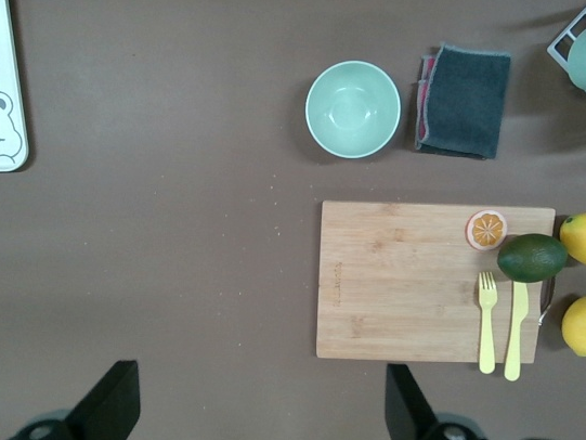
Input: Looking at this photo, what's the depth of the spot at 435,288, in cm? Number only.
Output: 61.1
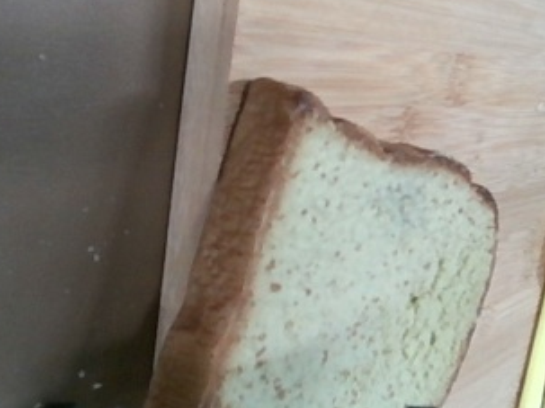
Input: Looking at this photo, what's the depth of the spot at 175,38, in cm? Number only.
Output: 17.1
